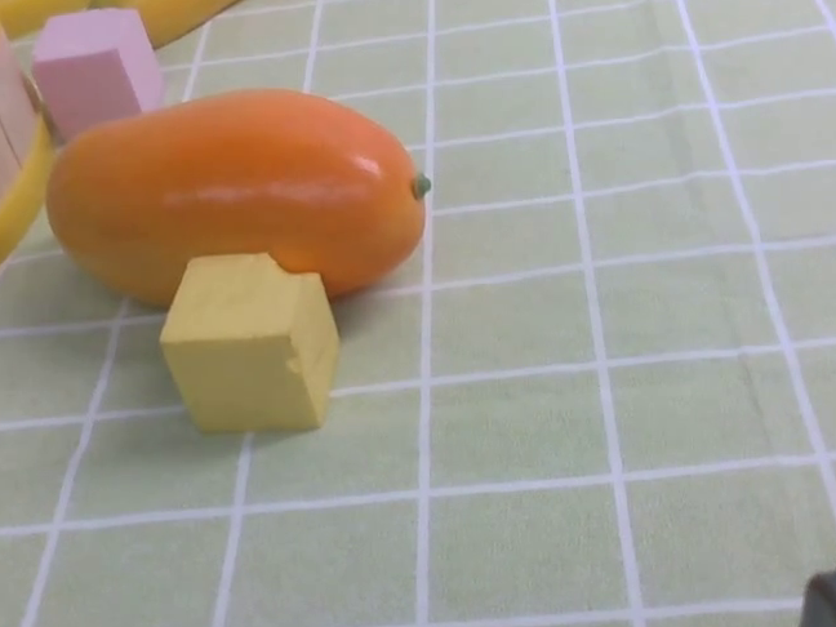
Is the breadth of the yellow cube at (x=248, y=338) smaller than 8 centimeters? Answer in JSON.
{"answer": true}

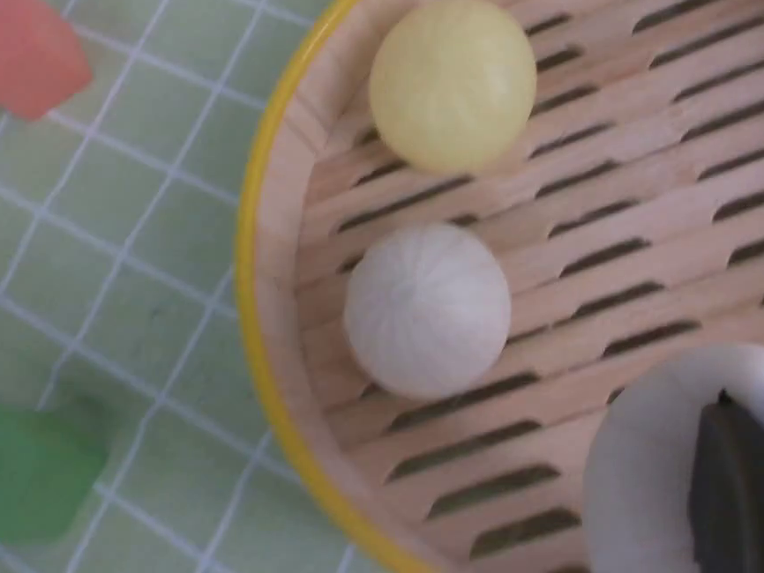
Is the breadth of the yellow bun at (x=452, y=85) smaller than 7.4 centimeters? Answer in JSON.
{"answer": true}

